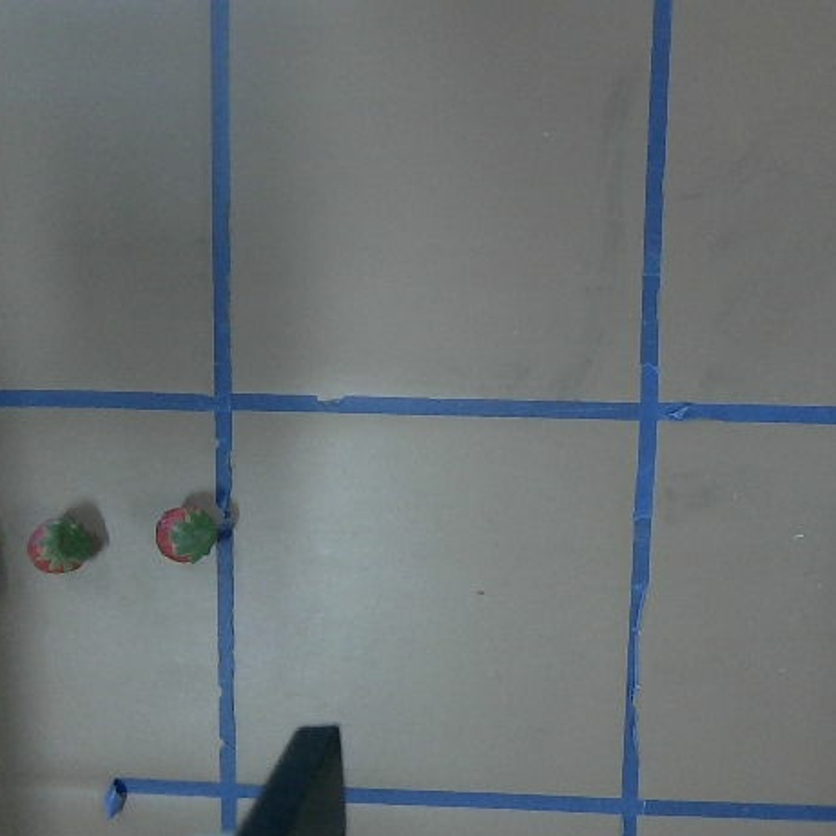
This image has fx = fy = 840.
### Is the strawberry at (x=187, y=530) at a distance of less than 30 cm from the tips of the gripper fingers? Answer yes or no.
No

